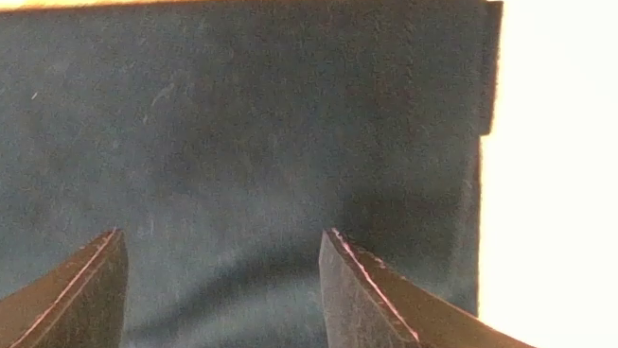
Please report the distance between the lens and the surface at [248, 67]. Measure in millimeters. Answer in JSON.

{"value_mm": 162}

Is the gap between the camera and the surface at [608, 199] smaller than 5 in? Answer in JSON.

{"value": false}

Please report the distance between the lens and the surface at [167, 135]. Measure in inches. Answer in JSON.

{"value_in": 6.8}

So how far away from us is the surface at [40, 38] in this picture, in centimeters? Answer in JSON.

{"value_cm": 16.5}

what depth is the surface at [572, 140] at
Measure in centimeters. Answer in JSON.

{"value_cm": 16.0}

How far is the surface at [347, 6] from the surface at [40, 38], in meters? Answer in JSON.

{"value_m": 0.087}

